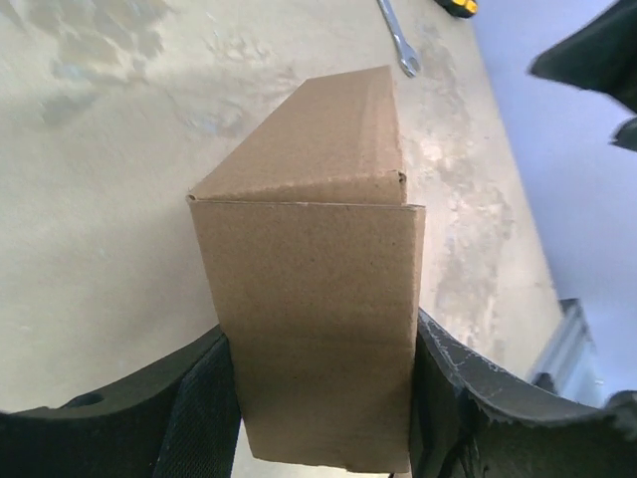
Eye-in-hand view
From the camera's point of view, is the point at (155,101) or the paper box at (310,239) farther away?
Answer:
the point at (155,101)
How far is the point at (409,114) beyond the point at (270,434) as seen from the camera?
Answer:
32.2 cm
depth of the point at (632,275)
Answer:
59.7 cm
